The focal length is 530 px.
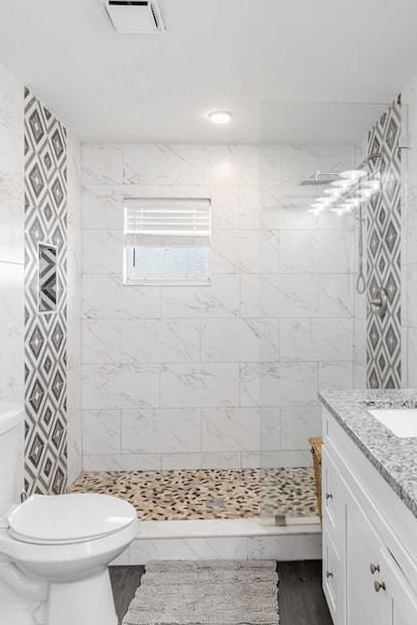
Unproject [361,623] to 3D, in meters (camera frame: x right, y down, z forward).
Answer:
(0.43, 0.88, 1.49)

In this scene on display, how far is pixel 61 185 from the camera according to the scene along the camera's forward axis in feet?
11.2

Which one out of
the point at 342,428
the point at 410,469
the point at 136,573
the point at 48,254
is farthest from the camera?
the point at 48,254

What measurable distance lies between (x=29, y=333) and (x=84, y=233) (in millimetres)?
1146

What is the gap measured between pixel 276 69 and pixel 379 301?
1308mm

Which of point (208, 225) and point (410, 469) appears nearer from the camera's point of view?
point (410, 469)

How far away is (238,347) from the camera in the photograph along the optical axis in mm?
3810

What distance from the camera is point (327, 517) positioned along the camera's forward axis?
6.80ft

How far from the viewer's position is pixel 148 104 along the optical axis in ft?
9.93

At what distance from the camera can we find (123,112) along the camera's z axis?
318 cm

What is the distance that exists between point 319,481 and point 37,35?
2.40 m

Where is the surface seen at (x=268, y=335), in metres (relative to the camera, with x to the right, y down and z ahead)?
(0.36, 0.13, 3.12)

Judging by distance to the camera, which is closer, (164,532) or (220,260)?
(164,532)

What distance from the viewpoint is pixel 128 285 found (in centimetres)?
384

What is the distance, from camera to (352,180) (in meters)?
2.69

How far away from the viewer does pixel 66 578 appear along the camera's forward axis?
203 centimetres

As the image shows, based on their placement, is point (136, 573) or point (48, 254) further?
point (48, 254)

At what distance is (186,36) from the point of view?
2213mm

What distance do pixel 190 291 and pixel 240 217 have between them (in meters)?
0.64

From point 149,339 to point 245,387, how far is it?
30.3 inches

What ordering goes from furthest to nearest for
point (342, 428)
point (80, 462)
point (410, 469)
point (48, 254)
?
point (80, 462), point (48, 254), point (342, 428), point (410, 469)

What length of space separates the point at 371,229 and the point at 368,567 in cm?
174

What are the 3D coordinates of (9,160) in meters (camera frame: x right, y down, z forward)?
(-0.97, -0.75, 2.66)
